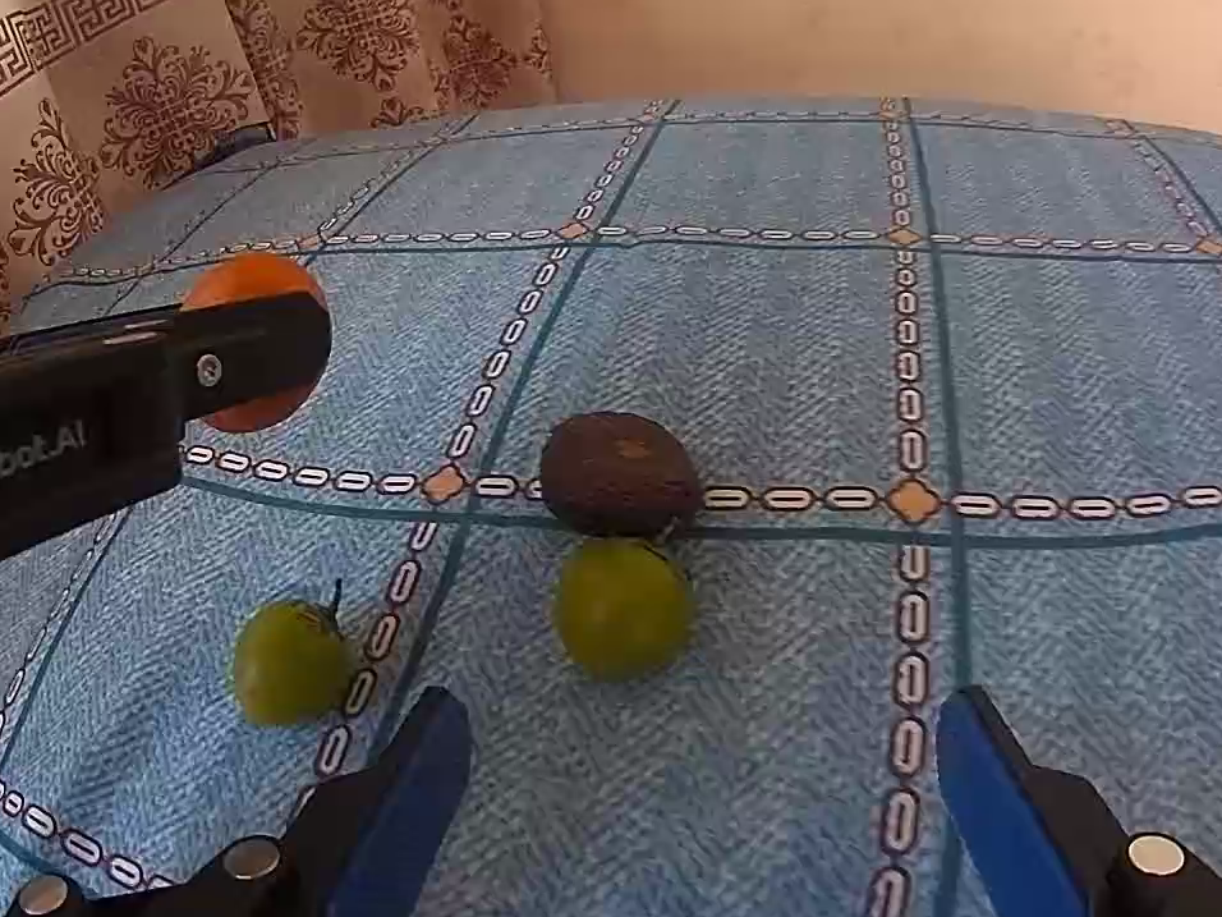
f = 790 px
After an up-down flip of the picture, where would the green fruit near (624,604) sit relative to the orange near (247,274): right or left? Right.
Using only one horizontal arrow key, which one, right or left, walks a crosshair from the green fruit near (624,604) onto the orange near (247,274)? Left.
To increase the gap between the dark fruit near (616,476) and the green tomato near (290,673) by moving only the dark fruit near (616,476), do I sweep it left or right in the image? Right.
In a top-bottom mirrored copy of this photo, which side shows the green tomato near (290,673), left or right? Left.
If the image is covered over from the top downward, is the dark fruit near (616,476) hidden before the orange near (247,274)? No.
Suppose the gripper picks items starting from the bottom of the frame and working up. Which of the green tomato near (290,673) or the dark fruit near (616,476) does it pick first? The green tomato.
